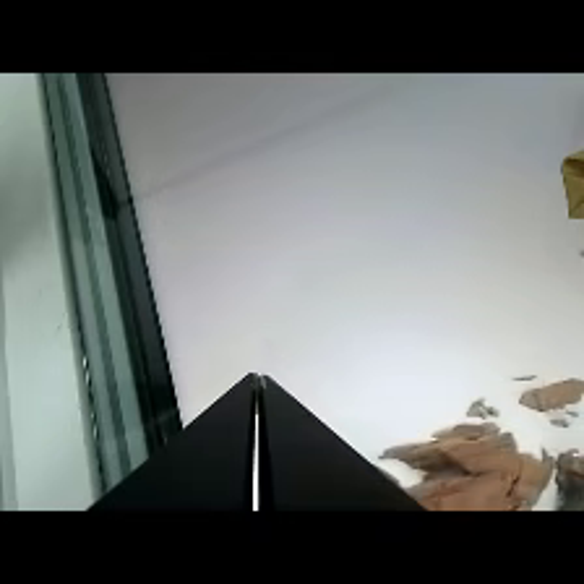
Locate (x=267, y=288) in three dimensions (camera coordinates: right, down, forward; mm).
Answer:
(11, -27, 461)

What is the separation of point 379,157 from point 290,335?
17.1 centimetres

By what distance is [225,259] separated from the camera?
484 millimetres

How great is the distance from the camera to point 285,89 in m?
0.56

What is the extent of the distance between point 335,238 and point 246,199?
91 millimetres

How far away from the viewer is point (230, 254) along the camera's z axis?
48.5cm

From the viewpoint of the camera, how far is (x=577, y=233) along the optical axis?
1.355ft

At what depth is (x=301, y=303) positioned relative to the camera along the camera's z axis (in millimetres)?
446

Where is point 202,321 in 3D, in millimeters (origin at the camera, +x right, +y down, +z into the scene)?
(-40, 0, 464)

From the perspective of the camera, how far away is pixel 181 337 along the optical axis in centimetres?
46.2

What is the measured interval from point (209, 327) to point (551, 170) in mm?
278

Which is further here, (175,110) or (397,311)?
(175,110)

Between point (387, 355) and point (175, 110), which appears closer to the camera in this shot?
point (387, 355)

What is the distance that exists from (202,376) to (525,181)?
0.922 ft

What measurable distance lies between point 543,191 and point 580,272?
7.1 centimetres

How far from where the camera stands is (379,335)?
0.42m

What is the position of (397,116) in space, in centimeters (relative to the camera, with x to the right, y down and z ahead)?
(12.4, -17.7, 51.3)

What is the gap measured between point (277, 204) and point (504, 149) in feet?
0.59

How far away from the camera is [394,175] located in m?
0.48

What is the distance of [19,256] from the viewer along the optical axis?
1.706ft
